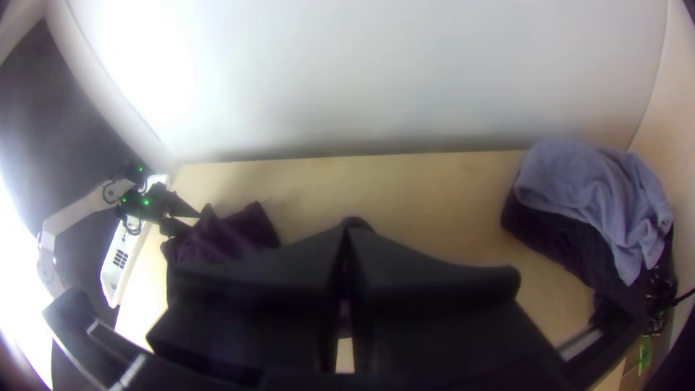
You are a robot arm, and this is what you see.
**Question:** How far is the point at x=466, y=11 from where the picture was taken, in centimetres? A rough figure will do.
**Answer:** Approximately 33 cm.

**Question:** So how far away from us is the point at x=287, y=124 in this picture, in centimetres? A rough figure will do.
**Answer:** It's roughly 66 cm from the lens.

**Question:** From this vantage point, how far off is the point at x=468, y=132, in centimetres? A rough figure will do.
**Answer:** About 52 cm.

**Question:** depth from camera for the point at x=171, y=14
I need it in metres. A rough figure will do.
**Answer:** That's 0.42 m.

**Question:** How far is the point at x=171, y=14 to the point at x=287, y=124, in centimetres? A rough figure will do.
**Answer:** 46 cm or so.

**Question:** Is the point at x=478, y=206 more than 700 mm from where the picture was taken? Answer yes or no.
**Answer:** No

